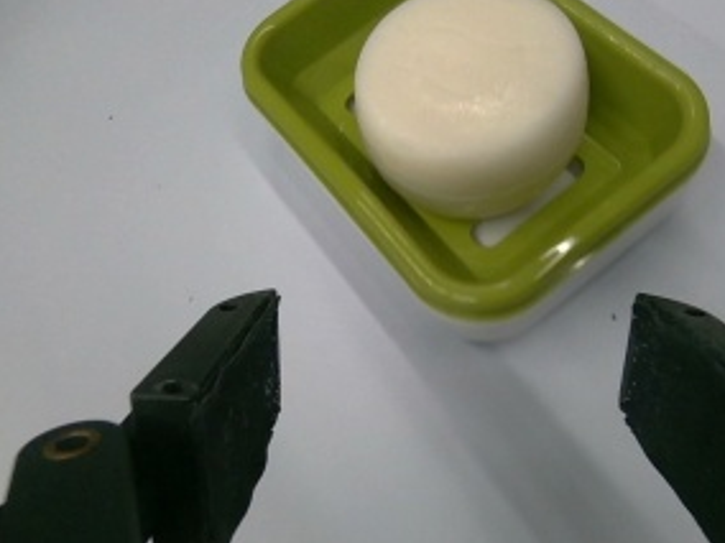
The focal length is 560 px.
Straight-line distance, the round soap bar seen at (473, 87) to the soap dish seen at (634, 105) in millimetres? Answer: approximately 52 millimeters
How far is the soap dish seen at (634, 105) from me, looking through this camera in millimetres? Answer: approximately 157 millimeters
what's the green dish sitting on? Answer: It's sitting on a plain, pale white surface.
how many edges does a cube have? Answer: 12 edges
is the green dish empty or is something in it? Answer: It's not empty, there's a cream-coloured soap in it.
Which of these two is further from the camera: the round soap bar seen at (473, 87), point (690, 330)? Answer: the round soap bar seen at (473, 87)
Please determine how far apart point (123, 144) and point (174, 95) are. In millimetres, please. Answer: approximately 29 millimeters
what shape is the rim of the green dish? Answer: rectangular with rounded corners
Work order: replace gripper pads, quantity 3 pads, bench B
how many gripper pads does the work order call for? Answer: It calls for 3 pads.
